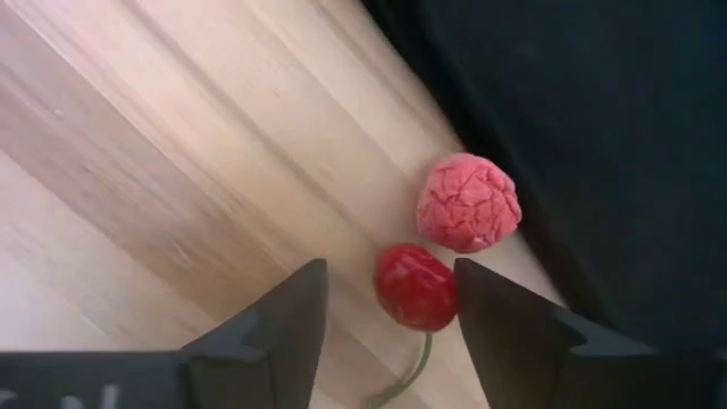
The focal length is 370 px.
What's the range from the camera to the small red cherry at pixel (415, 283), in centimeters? Looks like 10.1 cm.
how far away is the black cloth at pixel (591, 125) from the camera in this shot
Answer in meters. Maybe 0.110 m.
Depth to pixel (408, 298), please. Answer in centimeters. Maybe 10.1 cm.
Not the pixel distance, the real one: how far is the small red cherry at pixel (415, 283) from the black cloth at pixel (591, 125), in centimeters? 7.2 cm or so.
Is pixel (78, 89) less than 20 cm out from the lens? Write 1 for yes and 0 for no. 1
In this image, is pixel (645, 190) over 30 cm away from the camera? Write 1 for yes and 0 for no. 0
